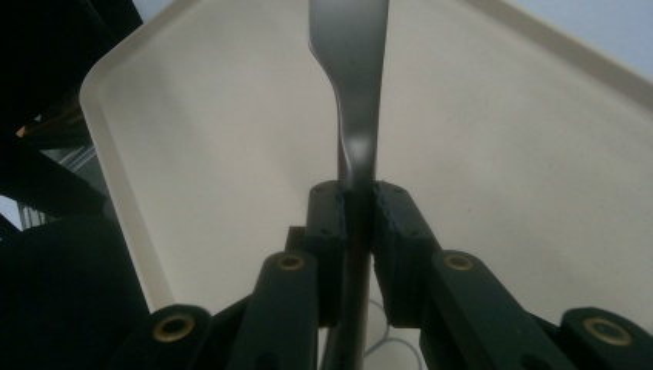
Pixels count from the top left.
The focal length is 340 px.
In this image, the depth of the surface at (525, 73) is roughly 181 mm.
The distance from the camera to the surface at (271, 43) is 247 mm.
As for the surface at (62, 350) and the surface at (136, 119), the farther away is the surface at (136, 119).
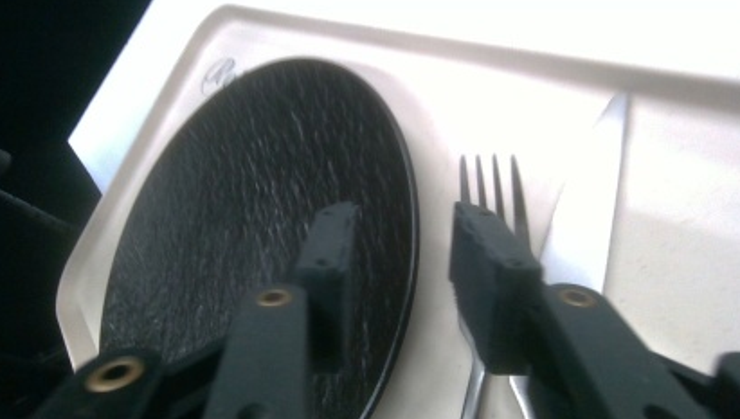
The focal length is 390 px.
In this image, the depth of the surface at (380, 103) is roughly 173 mm.
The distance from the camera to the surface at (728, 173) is 107 mm.
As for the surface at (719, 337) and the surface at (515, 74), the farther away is the surface at (515, 74).
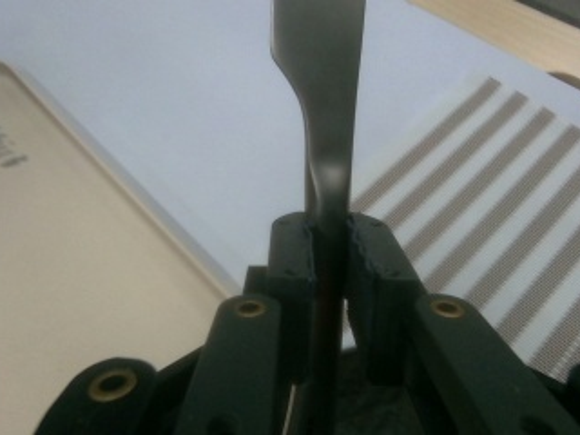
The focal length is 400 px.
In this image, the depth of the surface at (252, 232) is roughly 263 mm.
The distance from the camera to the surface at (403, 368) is 72 mm.
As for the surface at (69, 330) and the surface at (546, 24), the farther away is the surface at (546, 24).
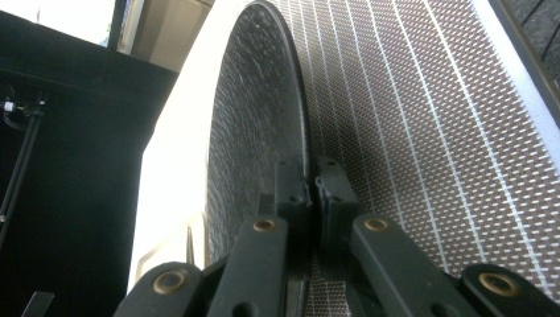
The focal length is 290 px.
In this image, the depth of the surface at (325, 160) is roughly 116 mm.
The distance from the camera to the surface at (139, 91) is 1424 mm.
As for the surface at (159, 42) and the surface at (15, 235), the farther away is the surface at (159, 42).
